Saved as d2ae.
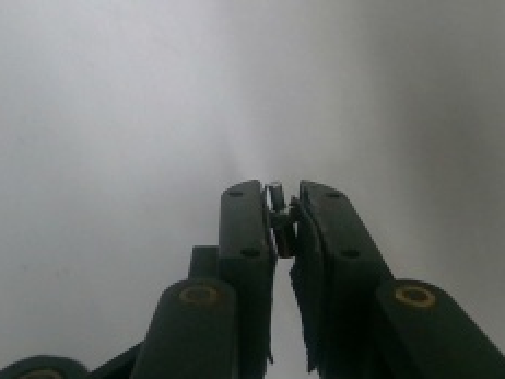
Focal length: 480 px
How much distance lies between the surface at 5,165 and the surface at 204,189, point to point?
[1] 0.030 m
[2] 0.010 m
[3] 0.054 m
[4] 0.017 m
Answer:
3
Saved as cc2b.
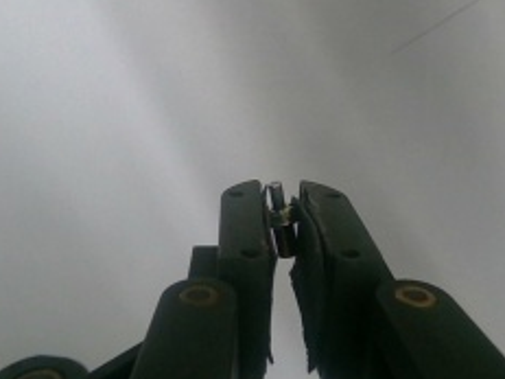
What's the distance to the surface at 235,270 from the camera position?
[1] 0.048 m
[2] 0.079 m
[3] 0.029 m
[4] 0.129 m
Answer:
2
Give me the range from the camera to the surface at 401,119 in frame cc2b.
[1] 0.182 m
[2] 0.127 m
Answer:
1
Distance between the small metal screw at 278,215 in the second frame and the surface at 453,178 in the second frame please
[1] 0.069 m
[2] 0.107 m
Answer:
2
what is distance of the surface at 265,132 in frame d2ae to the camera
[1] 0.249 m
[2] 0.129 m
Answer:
2
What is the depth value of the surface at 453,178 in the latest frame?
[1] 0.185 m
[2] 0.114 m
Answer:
1
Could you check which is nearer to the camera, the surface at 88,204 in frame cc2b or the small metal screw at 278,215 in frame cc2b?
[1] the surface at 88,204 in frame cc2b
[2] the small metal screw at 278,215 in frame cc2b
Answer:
2
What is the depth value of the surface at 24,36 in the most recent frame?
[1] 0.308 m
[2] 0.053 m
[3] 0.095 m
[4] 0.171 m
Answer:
4
